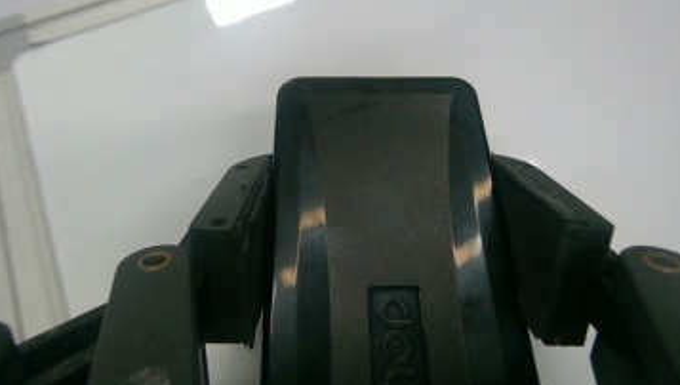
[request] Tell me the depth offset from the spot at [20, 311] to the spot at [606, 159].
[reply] 0.027 m
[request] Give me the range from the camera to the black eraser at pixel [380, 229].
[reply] 0.080 m
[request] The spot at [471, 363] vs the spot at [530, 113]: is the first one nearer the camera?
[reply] Yes
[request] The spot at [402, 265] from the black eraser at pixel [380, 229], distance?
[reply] 0.008 m
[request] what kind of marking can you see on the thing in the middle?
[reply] raised brand lettering
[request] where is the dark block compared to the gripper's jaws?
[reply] it's between the two jaws.
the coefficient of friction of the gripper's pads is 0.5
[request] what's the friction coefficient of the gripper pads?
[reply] 0.5
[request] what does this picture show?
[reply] a robot gripper's two black jaws are holding a dark, rounded block with a raised logo over a smooth white surface.
